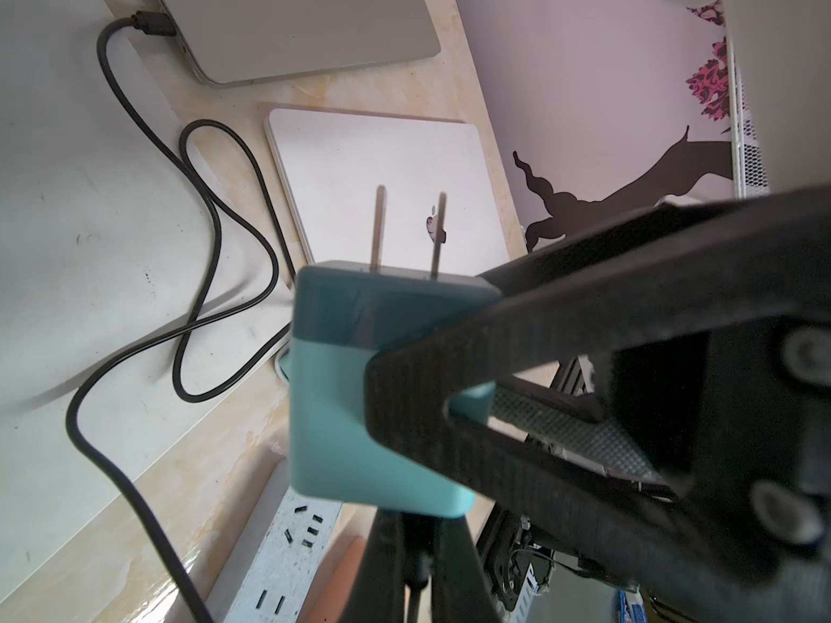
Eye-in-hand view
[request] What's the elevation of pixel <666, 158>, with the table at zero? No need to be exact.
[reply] roughly 19 cm
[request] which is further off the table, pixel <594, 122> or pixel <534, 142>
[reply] pixel <594, 122>
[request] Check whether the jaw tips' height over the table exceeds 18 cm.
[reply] no
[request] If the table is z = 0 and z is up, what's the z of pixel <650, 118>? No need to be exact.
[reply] roughly 18 cm
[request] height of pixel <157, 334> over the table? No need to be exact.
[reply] roughly 0 cm
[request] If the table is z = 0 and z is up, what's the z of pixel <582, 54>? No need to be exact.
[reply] roughly 11 cm
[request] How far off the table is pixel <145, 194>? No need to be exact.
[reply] roughly 0 cm
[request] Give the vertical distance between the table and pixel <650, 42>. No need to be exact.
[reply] roughly 19 cm
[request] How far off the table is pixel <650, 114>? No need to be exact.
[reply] roughly 18 cm
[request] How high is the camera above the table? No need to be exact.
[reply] roughly 21 cm
